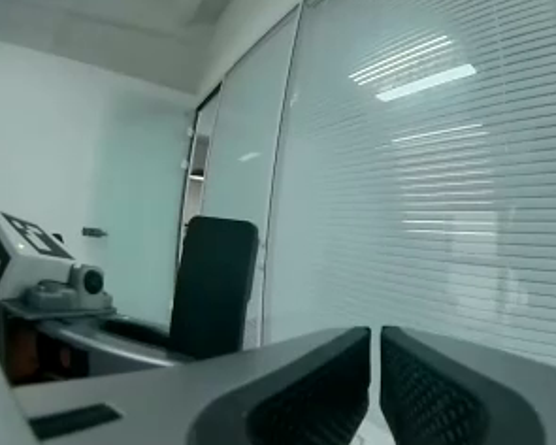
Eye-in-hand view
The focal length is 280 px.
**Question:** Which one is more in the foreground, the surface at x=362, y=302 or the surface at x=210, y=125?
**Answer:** The surface at x=362, y=302.

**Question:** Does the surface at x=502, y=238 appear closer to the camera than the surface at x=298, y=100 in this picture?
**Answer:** Yes.

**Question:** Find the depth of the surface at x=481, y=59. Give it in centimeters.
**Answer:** 45.5 cm.

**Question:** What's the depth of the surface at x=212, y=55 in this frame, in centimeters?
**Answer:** 275.2 cm.

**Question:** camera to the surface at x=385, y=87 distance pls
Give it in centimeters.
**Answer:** 71.3 cm.

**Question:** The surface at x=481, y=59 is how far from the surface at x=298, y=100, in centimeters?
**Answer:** 75.6 cm.

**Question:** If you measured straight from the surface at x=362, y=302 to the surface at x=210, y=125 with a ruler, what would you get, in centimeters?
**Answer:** 247.9 cm.

